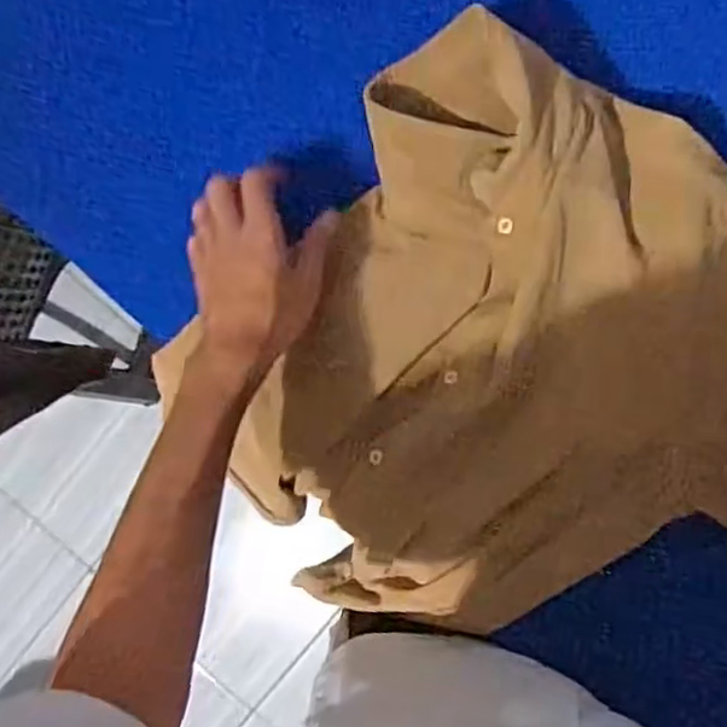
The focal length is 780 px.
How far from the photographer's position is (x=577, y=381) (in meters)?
0.532

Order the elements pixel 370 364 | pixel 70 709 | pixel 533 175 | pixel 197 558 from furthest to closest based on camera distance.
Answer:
pixel 370 364 → pixel 533 175 → pixel 197 558 → pixel 70 709

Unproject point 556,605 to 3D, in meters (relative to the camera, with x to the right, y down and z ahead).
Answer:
(0.138, 0.174, 0.536)

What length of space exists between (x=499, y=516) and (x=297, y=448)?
0.507ft

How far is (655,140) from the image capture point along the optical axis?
50.7 cm

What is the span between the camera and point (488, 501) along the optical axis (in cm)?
54.8

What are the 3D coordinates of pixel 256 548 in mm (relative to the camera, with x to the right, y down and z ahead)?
(-203, 359, 1511)

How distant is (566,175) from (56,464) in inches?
49.54

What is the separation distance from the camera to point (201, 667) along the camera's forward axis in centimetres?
145.0

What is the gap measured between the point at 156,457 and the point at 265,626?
1.127 metres

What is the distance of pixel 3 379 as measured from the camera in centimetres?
82.4

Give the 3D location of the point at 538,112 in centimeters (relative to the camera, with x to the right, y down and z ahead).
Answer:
(11.1, -15.8, 49.3)

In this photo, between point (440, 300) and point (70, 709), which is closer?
point (70, 709)

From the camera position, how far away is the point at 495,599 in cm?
54.5

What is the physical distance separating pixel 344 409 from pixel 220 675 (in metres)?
1.081

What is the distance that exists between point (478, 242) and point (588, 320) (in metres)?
0.093

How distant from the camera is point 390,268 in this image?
0.554m

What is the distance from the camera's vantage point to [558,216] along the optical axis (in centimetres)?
50.6

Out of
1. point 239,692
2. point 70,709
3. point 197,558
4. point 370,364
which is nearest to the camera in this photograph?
point 70,709

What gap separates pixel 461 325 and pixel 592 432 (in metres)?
0.120

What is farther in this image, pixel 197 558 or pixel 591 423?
pixel 591 423

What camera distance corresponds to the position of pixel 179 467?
0.454m

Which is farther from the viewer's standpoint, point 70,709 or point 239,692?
point 239,692
